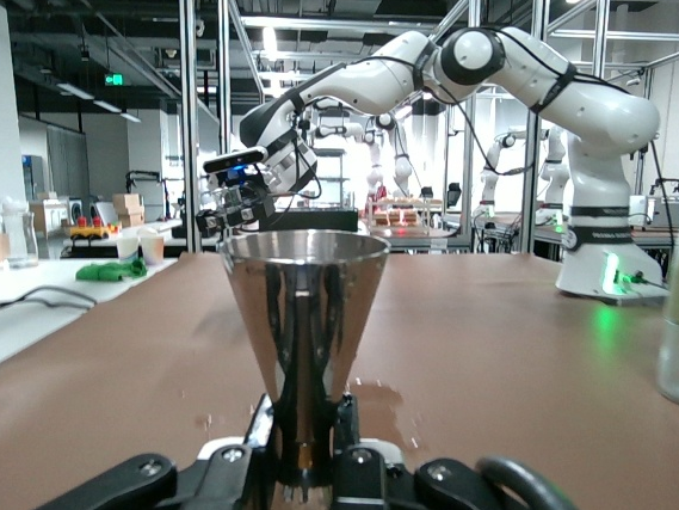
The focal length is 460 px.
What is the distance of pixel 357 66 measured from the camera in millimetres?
892

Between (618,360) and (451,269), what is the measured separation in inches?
28.34

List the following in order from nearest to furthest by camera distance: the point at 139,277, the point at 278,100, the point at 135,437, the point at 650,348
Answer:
the point at 135,437, the point at 650,348, the point at 278,100, the point at 139,277

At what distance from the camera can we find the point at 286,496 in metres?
0.131

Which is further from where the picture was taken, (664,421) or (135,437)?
(664,421)

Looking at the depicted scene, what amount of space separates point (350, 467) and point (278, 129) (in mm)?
814

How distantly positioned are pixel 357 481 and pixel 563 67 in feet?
2.969

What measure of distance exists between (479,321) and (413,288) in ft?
0.916

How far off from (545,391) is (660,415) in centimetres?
10.5

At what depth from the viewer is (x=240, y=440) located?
0.438 feet

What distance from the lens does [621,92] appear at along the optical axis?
80.3 cm

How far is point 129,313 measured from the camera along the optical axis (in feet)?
2.679

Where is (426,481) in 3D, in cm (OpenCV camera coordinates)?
(2.1, 5.4, 10.8)

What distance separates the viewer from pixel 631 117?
2.564 feet

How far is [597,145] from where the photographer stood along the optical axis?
848 mm

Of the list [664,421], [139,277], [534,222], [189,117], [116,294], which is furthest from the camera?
[534,222]

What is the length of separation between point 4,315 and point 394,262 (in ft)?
3.263

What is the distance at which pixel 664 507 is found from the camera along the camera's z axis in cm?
31.9

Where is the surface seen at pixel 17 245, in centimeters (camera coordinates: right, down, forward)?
(-97.7, -2.9, 138.5)

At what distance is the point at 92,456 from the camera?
1.219 ft

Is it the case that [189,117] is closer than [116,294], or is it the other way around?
[116,294]

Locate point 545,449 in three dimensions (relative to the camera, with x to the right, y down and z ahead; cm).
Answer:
(17.6, 16.5, 38.9)
